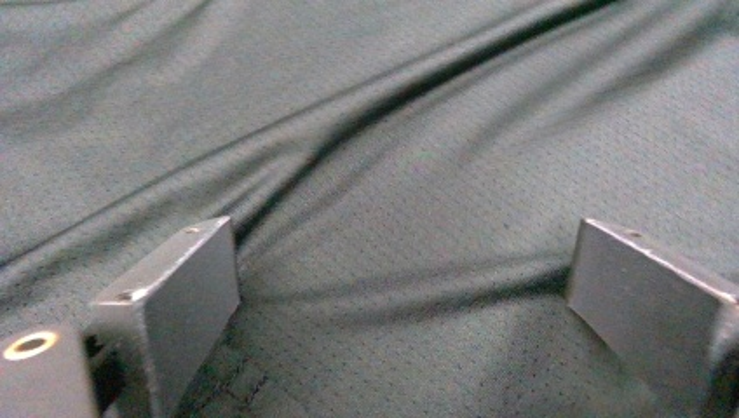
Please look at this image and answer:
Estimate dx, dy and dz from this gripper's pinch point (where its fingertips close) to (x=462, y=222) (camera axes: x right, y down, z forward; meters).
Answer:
(0.021, -0.003, 0.011)

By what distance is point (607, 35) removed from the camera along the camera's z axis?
0.163m

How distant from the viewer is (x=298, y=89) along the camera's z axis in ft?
0.501

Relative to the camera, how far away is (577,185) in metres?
0.135

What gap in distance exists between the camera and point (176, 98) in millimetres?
153

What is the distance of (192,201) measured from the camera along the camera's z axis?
0.388ft

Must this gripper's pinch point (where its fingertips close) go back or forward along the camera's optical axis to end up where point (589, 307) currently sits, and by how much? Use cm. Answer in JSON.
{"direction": "back", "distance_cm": 2.5}

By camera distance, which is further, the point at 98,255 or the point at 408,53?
the point at 408,53

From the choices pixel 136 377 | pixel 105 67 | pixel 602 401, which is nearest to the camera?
pixel 136 377

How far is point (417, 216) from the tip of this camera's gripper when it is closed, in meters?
0.022

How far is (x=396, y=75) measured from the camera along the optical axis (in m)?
0.147

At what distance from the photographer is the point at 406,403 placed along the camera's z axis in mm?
94

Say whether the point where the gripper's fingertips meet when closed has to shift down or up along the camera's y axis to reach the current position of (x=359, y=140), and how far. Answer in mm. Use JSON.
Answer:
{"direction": "up", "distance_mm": 34}

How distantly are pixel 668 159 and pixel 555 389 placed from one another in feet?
0.338

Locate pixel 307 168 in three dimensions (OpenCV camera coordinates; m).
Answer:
(-0.021, -0.014, 0.128)

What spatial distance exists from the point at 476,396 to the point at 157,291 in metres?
0.078

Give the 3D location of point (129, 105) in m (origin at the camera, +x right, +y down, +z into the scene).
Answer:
(-0.096, -0.042, 0.151)

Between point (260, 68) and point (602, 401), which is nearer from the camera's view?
point (602, 401)

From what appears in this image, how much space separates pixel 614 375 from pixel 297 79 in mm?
146

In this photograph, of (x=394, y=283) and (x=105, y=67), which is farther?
(x=105, y=67)

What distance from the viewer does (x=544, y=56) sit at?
16.0 centimetres

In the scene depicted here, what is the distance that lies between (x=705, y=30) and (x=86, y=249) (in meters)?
0.252

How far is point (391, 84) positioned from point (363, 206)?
5.3cm

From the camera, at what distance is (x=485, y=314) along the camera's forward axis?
10.5 centimetres

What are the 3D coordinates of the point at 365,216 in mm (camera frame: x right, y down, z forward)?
(-1, 2, 121)

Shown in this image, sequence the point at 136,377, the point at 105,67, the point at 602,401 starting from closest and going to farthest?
the point at 136,377, the point at 602,401, the point at 105,67

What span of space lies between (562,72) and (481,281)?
0.342 ft
